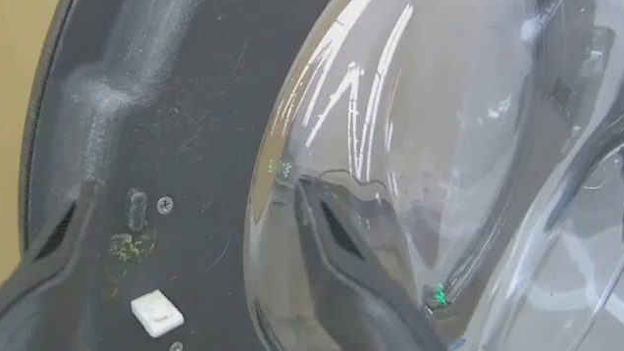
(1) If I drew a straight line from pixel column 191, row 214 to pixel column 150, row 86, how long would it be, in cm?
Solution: 5.5 cm
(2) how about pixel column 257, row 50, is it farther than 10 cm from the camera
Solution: yes
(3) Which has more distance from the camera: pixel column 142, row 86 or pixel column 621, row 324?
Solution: pixel column 621, row 324
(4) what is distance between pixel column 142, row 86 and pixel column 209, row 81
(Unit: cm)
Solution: 2.7 cm
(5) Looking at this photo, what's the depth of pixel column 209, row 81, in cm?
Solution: 17.8 cm
